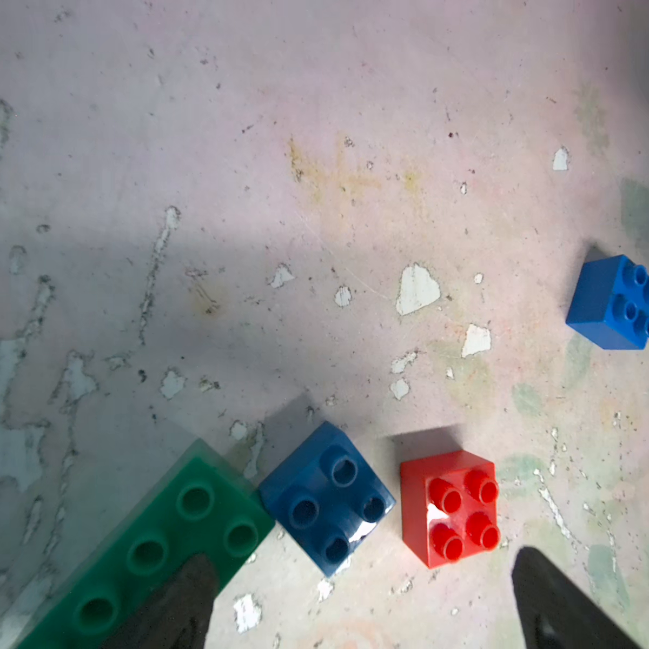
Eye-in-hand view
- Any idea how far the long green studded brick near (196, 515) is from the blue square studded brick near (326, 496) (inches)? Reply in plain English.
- Looks like 1.5 inches.
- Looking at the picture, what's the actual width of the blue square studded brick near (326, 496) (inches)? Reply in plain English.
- Something like 1.4 inches.
